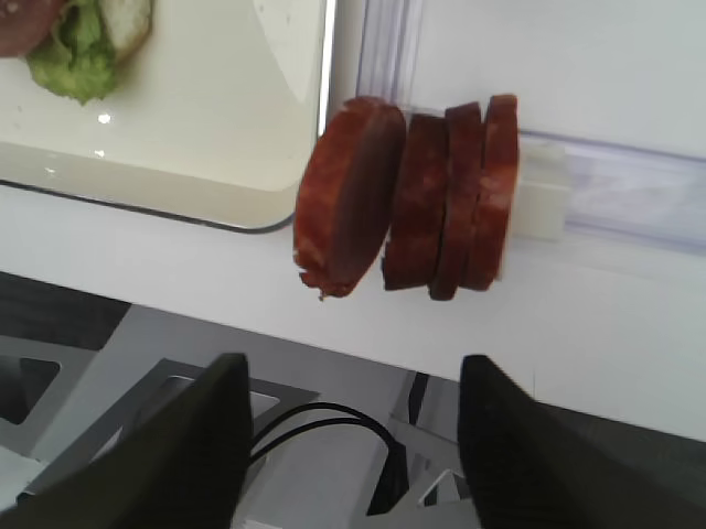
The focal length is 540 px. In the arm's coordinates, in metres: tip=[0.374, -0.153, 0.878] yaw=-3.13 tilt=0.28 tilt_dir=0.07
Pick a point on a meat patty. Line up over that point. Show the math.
Meat patty: at (344, 201)
Spot straight below the gripper: (405, 281)
Gap right in the image ~ -0.017 m
Gap up in the image ~ 0.029 m
Image right, in the arm's axes = (cos(yaw), sin(yaw)) = (cos(-3.13), sin(-3.13)) = (-1.000, -0.012)
Image up, in the arm's axes = (-sin(yaw), cos(yaw)) = (0.012, -1.000)
Move = gap right * image right + gap up * image up = -0.017 * (-1.000, -0.012) + 0.029 * (0.012, -1.000) = (0.017, -0.029) m
Goal = tip + move = (0.374, -0.153) + (0.017, -0.029) = (0.391, -0.182) m
Distance to move = sqrt(0.017**2 + (-0.029)**2) = 0.034 m
Lined up already (within 0.02 m)? 0.034 >= 0.02, so no
